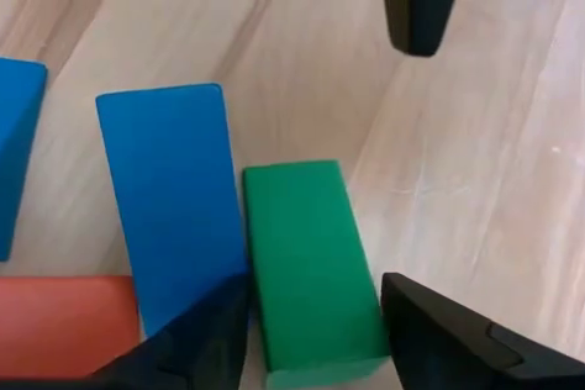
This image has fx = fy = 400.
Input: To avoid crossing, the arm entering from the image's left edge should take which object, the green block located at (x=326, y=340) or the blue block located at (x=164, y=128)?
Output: The blue block
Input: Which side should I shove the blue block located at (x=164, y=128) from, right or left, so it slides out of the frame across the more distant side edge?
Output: Left
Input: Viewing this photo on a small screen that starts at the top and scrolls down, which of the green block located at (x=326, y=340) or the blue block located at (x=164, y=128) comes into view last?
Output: The green block
